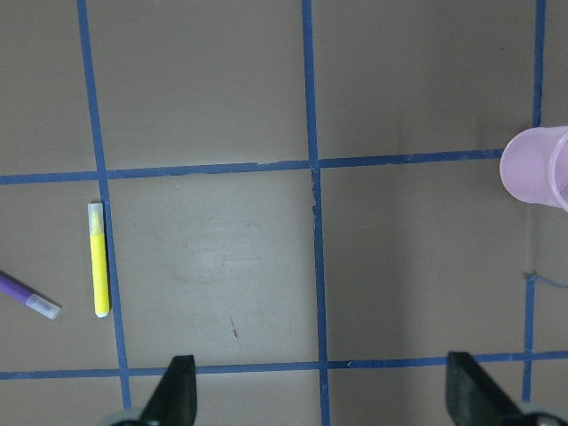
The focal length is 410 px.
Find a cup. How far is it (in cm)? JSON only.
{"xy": [536, 168], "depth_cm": 37.9}
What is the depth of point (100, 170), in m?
0.463
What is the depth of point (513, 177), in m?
0.427
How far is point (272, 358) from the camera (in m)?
0.491
